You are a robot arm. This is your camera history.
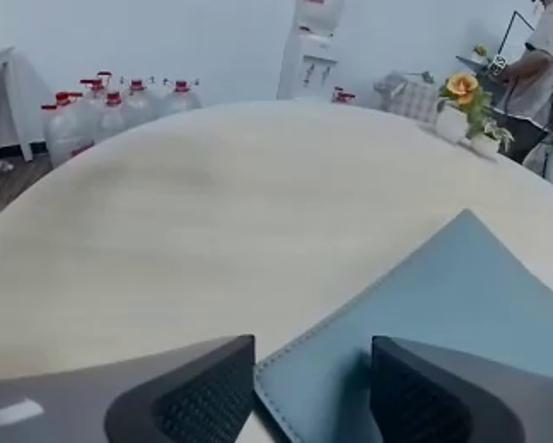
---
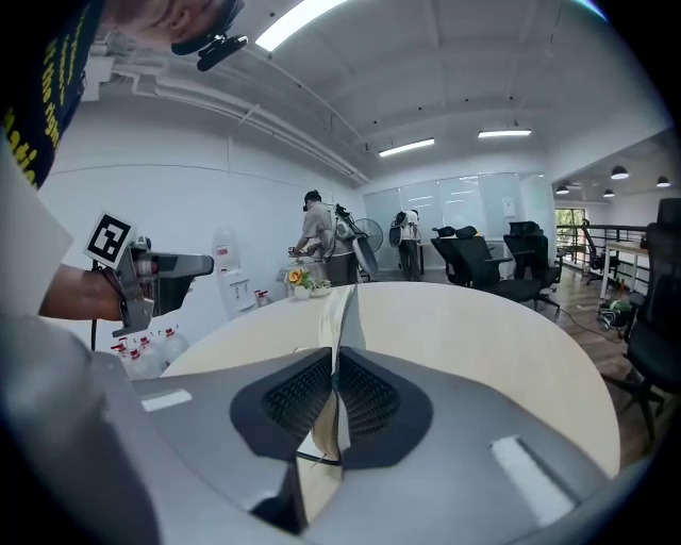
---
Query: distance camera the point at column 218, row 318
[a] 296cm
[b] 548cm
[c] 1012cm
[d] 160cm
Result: d
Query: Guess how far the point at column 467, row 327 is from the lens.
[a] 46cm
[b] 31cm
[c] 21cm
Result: b
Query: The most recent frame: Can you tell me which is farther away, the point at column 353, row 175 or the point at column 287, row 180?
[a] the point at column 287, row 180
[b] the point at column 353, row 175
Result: b
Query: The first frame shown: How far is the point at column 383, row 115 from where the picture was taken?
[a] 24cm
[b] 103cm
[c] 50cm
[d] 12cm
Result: c
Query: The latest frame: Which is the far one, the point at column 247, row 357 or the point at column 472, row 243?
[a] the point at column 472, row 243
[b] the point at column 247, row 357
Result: a
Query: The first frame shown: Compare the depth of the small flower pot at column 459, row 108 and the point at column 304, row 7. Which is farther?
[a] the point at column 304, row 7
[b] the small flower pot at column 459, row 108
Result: a
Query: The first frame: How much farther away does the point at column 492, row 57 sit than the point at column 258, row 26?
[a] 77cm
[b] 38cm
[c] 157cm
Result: b
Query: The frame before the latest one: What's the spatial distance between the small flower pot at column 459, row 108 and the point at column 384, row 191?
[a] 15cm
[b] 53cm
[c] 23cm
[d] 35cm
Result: d
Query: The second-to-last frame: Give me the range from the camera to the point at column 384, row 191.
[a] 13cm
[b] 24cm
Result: b
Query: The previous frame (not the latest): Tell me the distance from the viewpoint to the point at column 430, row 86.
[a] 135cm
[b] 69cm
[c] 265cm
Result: a
